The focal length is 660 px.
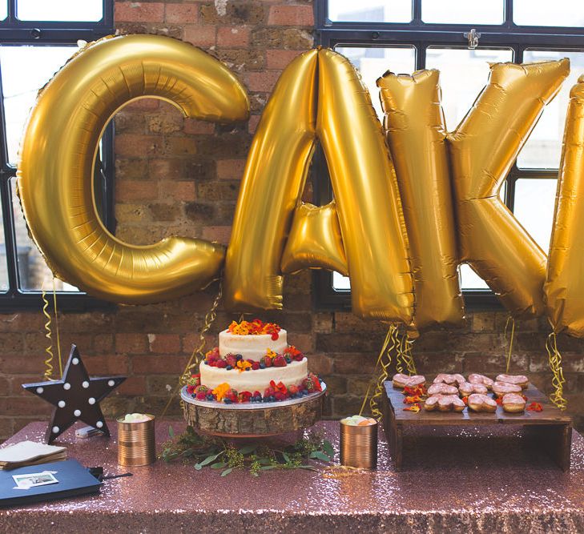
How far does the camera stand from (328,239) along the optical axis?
1.65 metres

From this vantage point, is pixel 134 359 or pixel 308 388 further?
pixel 134 359

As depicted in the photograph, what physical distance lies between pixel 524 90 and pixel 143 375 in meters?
1.33

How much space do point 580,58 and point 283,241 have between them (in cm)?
109

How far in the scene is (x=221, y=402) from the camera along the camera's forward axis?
1519 millimetres

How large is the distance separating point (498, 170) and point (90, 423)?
1239 mm

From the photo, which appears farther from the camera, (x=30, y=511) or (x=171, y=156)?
(x=171, y=156)

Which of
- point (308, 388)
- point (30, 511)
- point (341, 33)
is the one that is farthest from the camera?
point (341, 33)

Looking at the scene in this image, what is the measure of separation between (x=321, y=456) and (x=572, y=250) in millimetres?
783

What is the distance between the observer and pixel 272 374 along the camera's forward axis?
1.54m

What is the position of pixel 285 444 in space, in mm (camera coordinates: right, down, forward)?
(-16, 450, 1659)

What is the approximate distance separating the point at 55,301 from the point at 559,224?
1405mm

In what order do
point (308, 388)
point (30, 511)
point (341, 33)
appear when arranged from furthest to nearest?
point (341, 33) > point (308, 388) > point (30, 511)

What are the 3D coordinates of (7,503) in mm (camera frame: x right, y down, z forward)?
(-579, 481, 1337)

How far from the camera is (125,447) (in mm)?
1555

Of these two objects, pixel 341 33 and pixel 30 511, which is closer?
pixel 30 511

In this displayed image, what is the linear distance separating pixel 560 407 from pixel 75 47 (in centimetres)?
171

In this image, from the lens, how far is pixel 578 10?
1.99 metres

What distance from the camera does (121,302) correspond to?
5.56ft

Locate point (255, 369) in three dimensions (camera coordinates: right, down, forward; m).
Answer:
(-0.08, 0.24, 1.54)

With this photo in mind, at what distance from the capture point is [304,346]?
1991 millimetres

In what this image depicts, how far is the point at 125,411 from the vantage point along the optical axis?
201 centimetres

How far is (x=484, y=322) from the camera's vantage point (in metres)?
2.00
